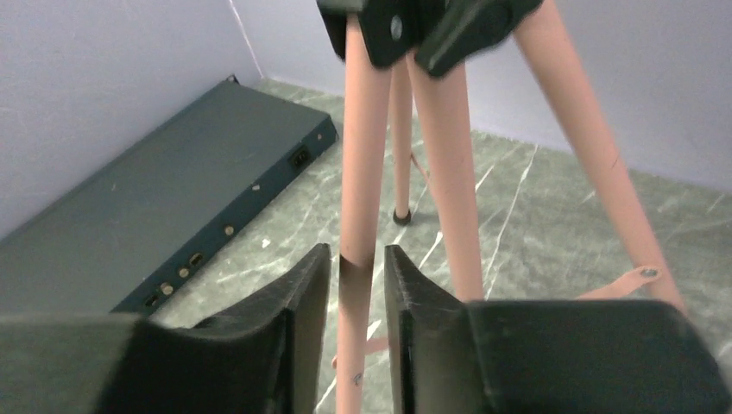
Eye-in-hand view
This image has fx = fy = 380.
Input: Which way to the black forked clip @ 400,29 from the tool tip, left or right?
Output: right
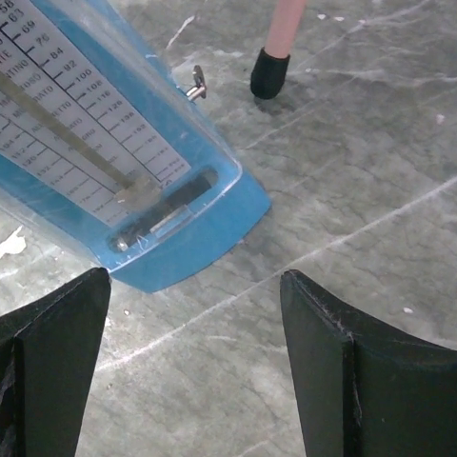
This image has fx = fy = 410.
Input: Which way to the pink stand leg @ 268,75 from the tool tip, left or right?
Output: right
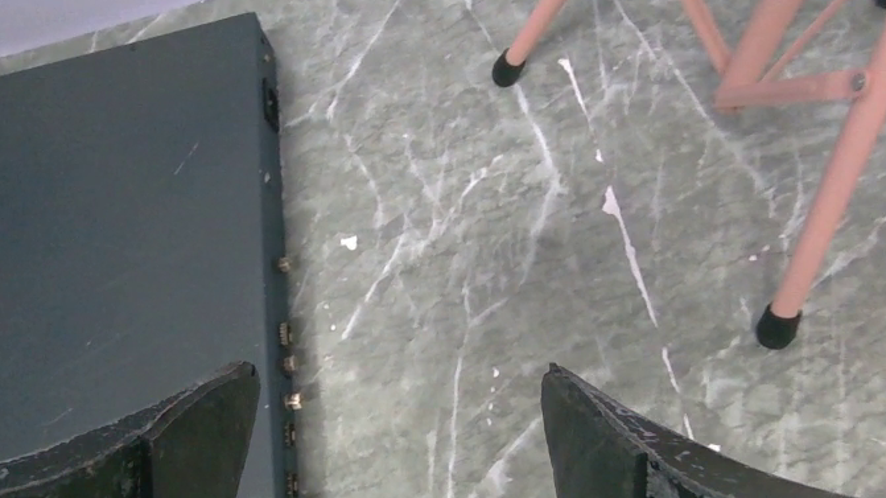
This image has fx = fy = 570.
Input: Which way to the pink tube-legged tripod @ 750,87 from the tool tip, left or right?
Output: right
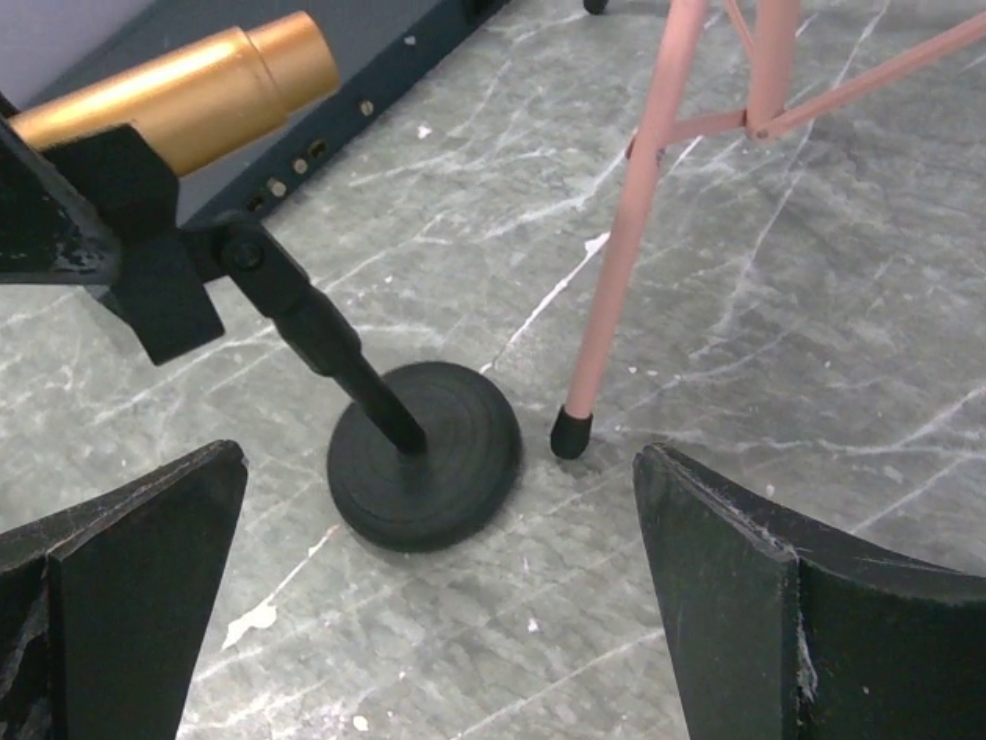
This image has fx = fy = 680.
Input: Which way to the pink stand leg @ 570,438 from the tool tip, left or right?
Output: right
